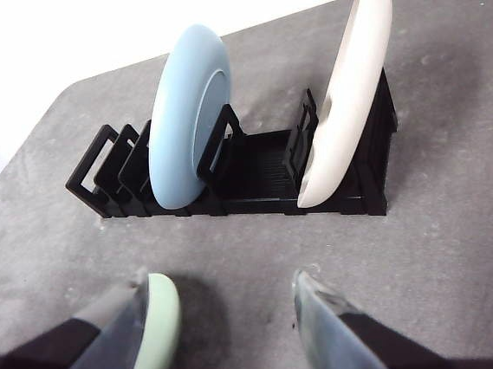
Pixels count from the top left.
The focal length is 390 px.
<question>Determine whether the light blue plate at pixel x=189, y=126 is positioned to the right of the gripper in the frame. Yes or no?</question>
<answer>no</answer>
<question>Determine whether the cream plate at pixel x=346, y=99 is positioned to the right of the gripper in the frame. Yes or no?</question>
<answer>yes</answer>
<question>Determine whether the plate rack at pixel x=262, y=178 is positioned to the right of the gripper in the frame. Yes or no?</question>
<answer>yes</answer>
<question>How much do I need to move up or down, in my own frame, to center the gripper on the cream plate at pixel x=346, y=99?</question>
<answer>up by 4.6 cm</answer>
<question>What's the camera depth reading for the cream plate at pixel x=346, y=99?</question>
<answer>~25.5 cm</answer>
<question>how far away is the plate rack from the camera in this shot</question>
<answer>~46.0 cm</answer>
